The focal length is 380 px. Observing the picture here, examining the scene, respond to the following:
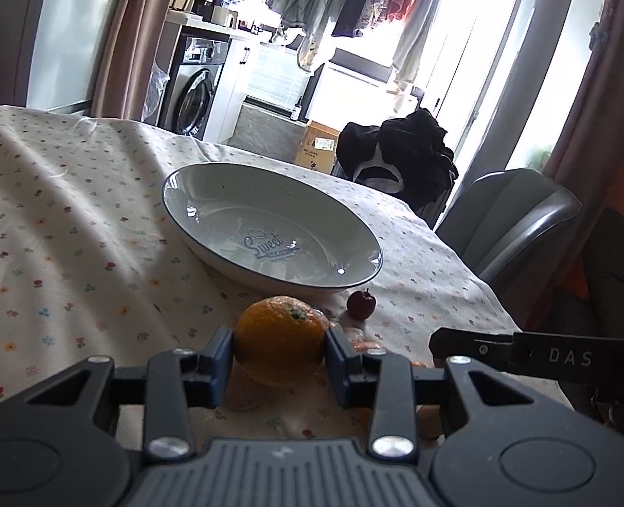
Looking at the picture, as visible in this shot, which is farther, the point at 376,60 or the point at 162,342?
the point at 376,60

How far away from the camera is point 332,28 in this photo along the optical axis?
6.151ft

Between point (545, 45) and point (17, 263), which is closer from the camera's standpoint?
point (17, 263)

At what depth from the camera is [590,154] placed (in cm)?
96.1

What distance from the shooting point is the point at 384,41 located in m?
2.35

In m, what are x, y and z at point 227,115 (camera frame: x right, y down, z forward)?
(-0.571, -0.955, 2.472)

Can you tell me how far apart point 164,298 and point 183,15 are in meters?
1.58

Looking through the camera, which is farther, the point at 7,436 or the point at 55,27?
the point at 55,27

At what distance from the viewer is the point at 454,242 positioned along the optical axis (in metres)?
1.20

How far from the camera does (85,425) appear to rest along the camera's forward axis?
0.188 ft

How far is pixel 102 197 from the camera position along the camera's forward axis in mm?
320

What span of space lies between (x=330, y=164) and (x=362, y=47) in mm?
932

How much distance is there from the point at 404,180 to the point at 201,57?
1169 mm

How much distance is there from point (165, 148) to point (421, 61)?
6.094 ft

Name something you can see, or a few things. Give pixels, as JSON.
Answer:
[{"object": "grey chair", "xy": [512, 225]}]

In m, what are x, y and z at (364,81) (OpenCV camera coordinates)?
(0.403, -1.256, 2.591)

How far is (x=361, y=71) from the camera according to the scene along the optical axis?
2541 millimetres

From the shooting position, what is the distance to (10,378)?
0.14 metres
